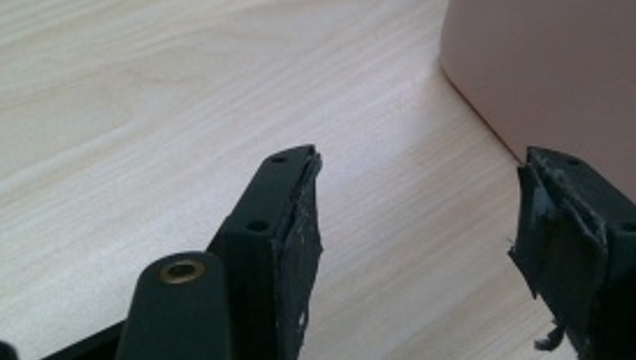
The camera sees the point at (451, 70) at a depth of 194 mm.
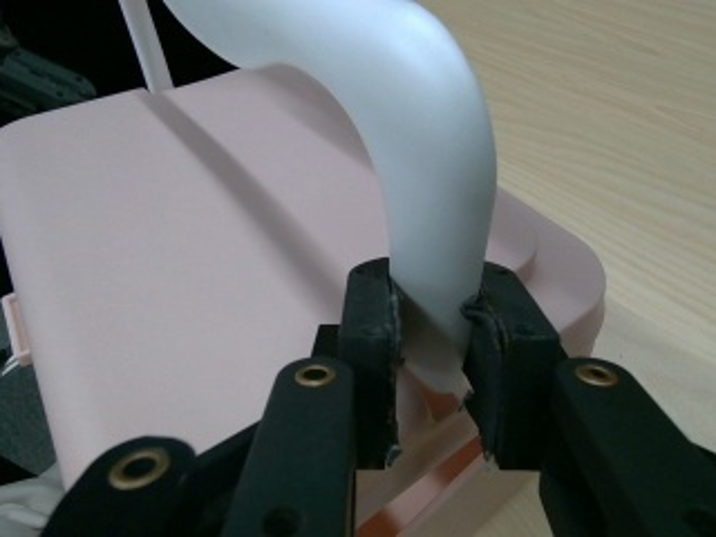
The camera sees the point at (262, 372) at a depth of 109 mm.
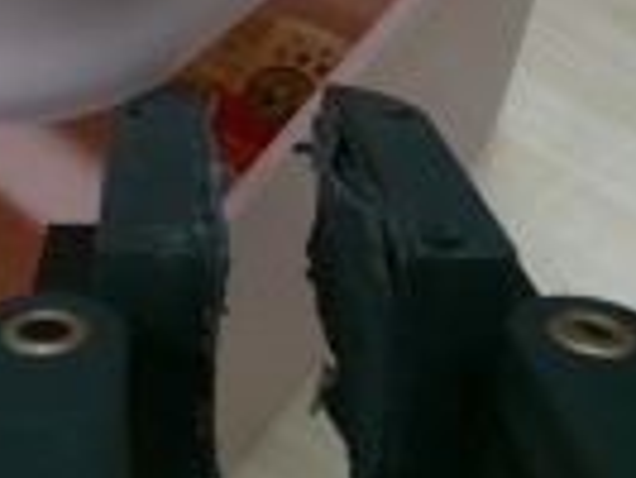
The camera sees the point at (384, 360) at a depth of 81 mm.
